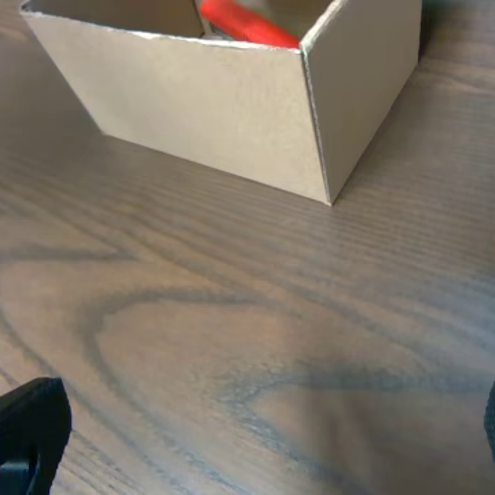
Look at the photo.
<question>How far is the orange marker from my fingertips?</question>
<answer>approximately 28.5 centimetres</answer>
